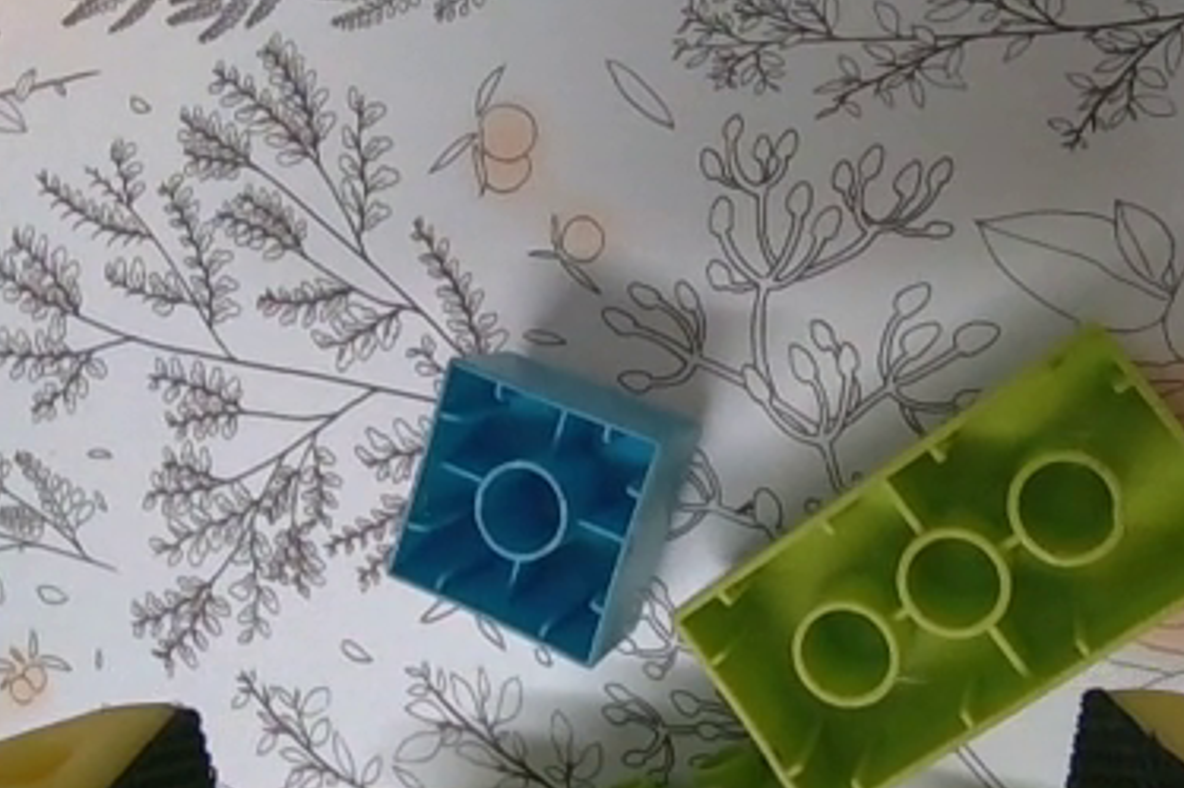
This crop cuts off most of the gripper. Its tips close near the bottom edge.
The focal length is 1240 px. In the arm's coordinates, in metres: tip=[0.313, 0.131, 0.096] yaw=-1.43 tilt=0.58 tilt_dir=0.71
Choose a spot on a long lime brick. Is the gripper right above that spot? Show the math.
Long lime brick: pixel (973, 564)
Going straight down, the gripper lands at: (813, 585)
Offset right in the picture ≈ 0.020 m
Offset up in the picture ≈ 0.003 m
Picture right, in the arm's axes = (cos(yaw), sin(yaw)) = (cos(-1.43), sin(-1.43)) = (0.140, -0.990)
Picture up, in the arm's axes = (-sin(yaw), cos(yaw)) = (0.990, 0.140)
Move = offset right × picture right + offset up × picture up = 0.020 × (0.140, -0.990) + 0.003 × (0.990, 0.140) = (0.006, -0.019) m
Target = tip + move = (0.313, 0.131) + (0.006, -0.019) = (0.319, 0.112) m
Distance to move = √(0.006² + (-0.019)²) = 0.01992 m
Lined up (within 0.02 m)? 0.01992 < 0.02, so yes
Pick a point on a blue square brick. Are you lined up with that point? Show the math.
Blue square brick: pixel (530, 501)
Going straight down, the gripper lands at: (813, 585)
Offset right in the picture ≈ -0.039 m
Offset up in the picture ≈ 0.010 m
Picture right, in the arm's axes = (cos(yaw), sin(yaw)) = (cos(-1.43), sin(-1.43)) = (0.140, -0.990)
Picture up, in the arm's axes = (-sin(yaw), cos(yaw)) = (0.990, 0.140)
Move = offset right × picture right + offset up × picture up = -0.039 × (0.140, -0.990) + 0.010 × (0.990, 0.140) = (0.004, 0.040) m
Target = tip + move = (0.313, 0.131) + (0.004, 0.040) = (0.317, 0.171) m
Distance to move = √(0.004² + 0.040²) = 0.040 m
Lined up (within 0.02 m)? 0.040 ≥ 0.02, so no
